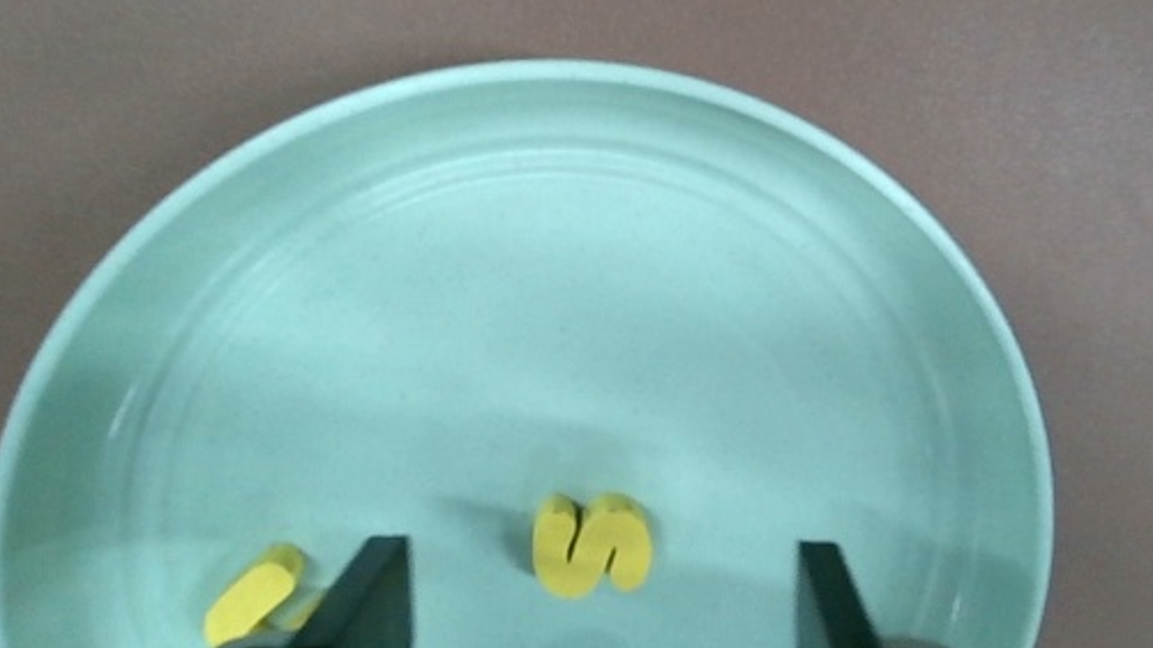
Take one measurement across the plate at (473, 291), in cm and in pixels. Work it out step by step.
Real size: about 18.5 cm
Opposite edges: (5, 432), (1043, 432)
Size in the image = 1043 - 5 = 1038 px
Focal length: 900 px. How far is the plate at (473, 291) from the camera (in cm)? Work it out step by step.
Distance = focal length * real size / size in the image = 900 * 18.5 / 1038 = 16.0 cm
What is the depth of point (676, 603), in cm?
19.6
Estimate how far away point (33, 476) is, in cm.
15.3
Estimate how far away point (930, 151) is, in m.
0.190
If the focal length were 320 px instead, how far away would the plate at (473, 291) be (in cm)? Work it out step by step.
Distance = focal length * real size / size in the image = 320 * 18.5 / 1038 = 5.7 cm
